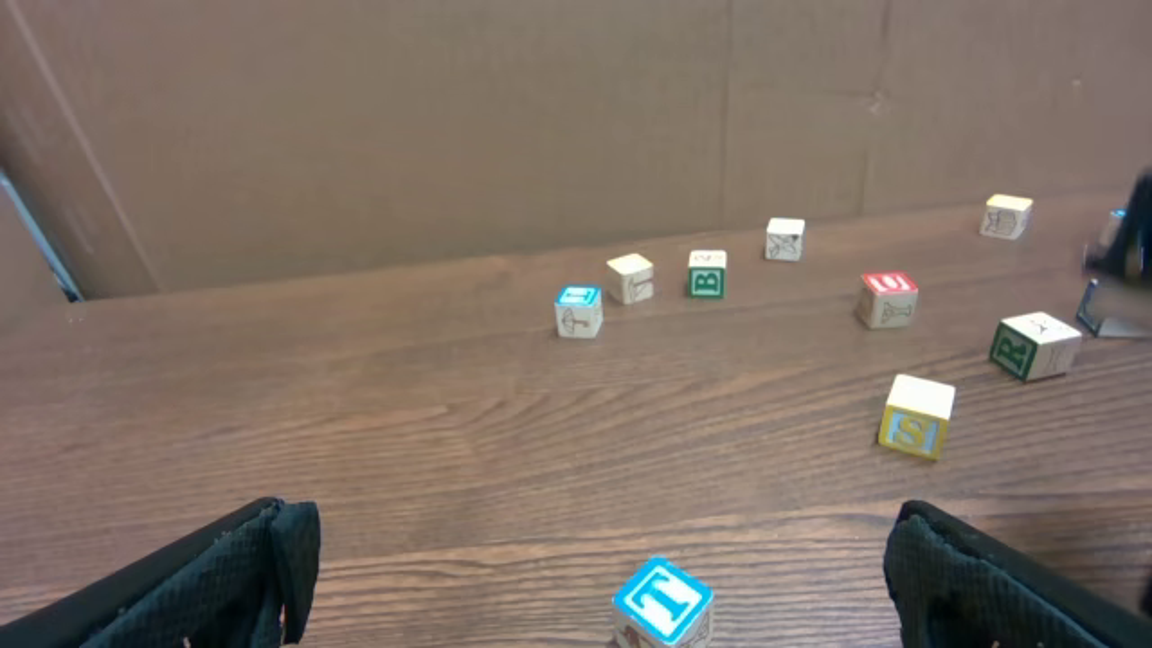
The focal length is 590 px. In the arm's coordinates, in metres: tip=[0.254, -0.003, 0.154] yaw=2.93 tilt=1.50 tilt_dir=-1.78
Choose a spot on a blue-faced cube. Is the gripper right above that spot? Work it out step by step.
Blue-faced cube: pixel (661, 602)
Spot straight below the gripper: below the picture
Error right in the picture ≈ 0.022 m
Error up in the picture ≈ 0.078 m
Picture right, in the arm's axes = (cos(yaw), sin(yaw)) = (cos(2.93), sin(2.93)) = (-0.978, 0.210)
Picture up, in the arm's axes = (-sin(yaw), cos(yaw)) = (-0.210, -0.978)
Move = error right × picture right + error up × picture up = 0.022 × (-0.978, 0.210) + 0.078 × (-0.210, -0.978) = (-0.038, -0.072) m
New position = tip + move = (0.254, -0.003) + (-0.038, -0.072) = (0.216, -0.075) m
Distance to move = √((-0.038)² + (-0.072)²) = 0.081 m
Lined up (within 0.02 m)? 0.081 ≥ 0.02, so no
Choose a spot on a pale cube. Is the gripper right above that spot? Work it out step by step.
Pale cube: pixel (578, 303)
Spot straight below the gripper: below the picture
Error right in the picture ≈ -0.011 m
Error up in the picture ≈ 0.332 m
Picture right, in the arm's axes = (cos(yaw), sin(yaw)) = (cos(2.93), sin(2.93)) = (-0.978, 0.210)
Picture up, in the arm's axes = (-sin(yaw), cos(yaw)) = (-0.210, -0.978)
Move = error right × picture right + error up × picture up = -0.011 × (-0.978, 0.210) + 0.332 × (-0.210, -0.978) = (-0.059, -0.327) m
New position = tip + move = (0.254, -0.003) + (-0.059, -0.327) = (0.195, -0.330) m
Distance to move = √((-0.059)² + (-0.327)²) = 0.332 m
Lined up (within 0.02 m)? 0.332 ≥ 0.02, so no
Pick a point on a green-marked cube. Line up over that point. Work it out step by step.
Green-marked cube: pixel (706, 260)
Spot straight below the gripper: below the picture
Error right in the picture ≈ 0.097 m
Error up in the picture ≈ 0.390 m
Picture right, in the arm's axes = (cos(yaw), sin(yaw)) = (cos(2.93), sin(2.93)) = (-0.978, 0.210)
Picture up, in the arm's axes = (-sin(yaw), cos(yaw)) = (-0.210, -0.978)
Move = error right × picture right + error up × picture up = 0.097 × (-0.978, 0.210) + 0.390 × (-0.210, -0.978) = (-0.177, -0.361) m
New position = tip + move = (0.254, -0.003) + (-0.177, -0.361) = (0.077, -0.364) m
Distance to move = √((-0.177)² + (-0.361)²) = 0.402 m
Lined up before moving (within 0.02 m)? 0.402 ≥ 0.02, so no
